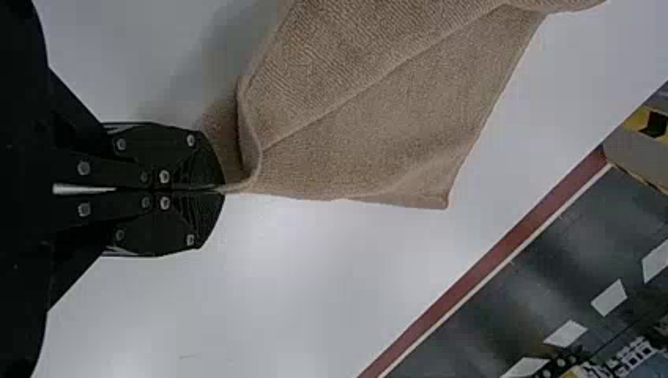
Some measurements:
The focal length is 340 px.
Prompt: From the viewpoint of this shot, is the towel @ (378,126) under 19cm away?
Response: no

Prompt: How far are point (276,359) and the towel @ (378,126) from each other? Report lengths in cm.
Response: 32.3

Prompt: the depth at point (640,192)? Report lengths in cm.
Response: 329.9

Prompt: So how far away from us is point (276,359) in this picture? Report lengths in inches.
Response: 16.8

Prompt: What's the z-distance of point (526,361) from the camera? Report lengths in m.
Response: 5.879

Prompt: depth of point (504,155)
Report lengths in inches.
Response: 14.9

